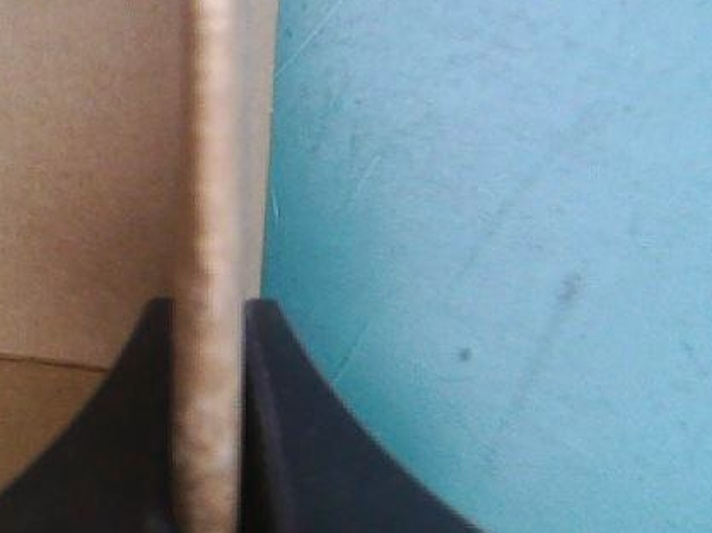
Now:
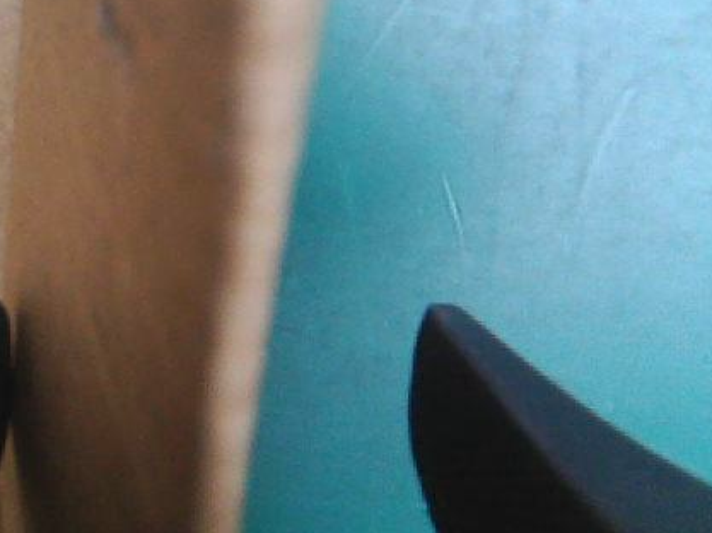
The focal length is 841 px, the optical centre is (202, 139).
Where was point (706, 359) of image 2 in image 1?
[409, 327]
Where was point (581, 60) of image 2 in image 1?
[352, 133]
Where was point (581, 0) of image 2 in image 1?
[355, 100]
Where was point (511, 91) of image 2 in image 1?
[314, 144]
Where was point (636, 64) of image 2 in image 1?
[381, 140]
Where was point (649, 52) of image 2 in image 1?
[389, 135]
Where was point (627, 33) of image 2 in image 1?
[378, 122]
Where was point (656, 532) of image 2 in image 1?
on the gripper
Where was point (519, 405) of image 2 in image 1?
on the gripper
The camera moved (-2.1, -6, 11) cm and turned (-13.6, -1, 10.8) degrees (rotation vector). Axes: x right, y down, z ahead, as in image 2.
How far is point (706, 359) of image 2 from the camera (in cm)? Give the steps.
In image 1: (409, 327)
Lens distortion: small
With the camera's turn undone = (409, 327) rotated by (13.6, 1, -10.8) degrees = (433, 83)
Shift in y = 83 - 359 = -276 px
Pixels from centre = 83 - 139 = -56 px
Depth = (focal length × move down - pixels from centre × move ahead) / shift = (841 × (-6) - (-56) × 11) / (-276) = (-5046 - (-616)) / (-276) = -4430 / (-276) = 16.1 cm
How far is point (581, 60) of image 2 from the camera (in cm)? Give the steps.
In image 1: (352, 133)
Lens distortion: small
With the camera's turn undone = (352, 133) rotated by (13.6, 1, -10.8) degrees = (349, -101)
Shift in x = 349 - 581 = -232 px
Pixels from centre = 349 - 202 = 147 px
Depth = (focal length × move right - pixels from centre × move ahead) / shift = (841 × (-2.1) - 147 × 11) / (-232) = (-1766.1 - 1617) / (-232) = -3383.1 / (-232) = 14.6 cm
